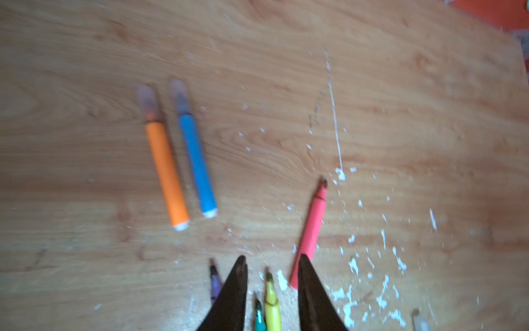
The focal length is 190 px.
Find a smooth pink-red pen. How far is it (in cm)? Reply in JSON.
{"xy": [309, 239], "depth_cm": 20.9}
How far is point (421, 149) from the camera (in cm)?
30.3
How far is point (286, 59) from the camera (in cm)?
24.9
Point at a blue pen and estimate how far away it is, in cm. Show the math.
Position in the image: (179, 88)
Opposite edges: (176, 79), (211, 217)
Apparent size = √((211 − 176)² + (217 − 79)²) = 142 px
True size ≈ 14.1 cm
Distance = focal length × true size ÷ apparent size = 190 × 14.1 ÷ 142 = 18.9 cm
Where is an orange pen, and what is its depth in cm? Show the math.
Position in the image: (155, 127)
Opposite edges: (145, 85), (181, 230)
Apparent size = √((181 − 145)² + (230 − 85)²) = 149 px
True size ≈ 14.3 cm
Distance = focal length × true size ÷ apparent size = 190 × 14.3 ÷ 149 = 18.2 cm
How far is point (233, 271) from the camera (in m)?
0.080
